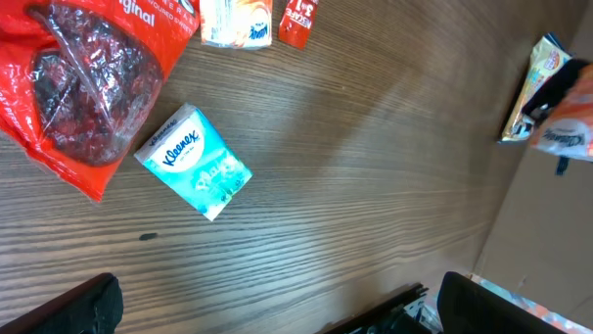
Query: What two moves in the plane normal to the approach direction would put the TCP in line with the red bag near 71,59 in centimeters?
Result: left 9.0 / up 5.8
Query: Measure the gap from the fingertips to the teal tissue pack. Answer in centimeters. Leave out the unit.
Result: 14.0
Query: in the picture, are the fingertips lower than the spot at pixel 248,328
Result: no
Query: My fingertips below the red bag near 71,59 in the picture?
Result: yes
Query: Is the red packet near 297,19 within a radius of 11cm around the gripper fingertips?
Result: no
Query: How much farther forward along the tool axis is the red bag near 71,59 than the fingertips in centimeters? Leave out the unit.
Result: 7.5
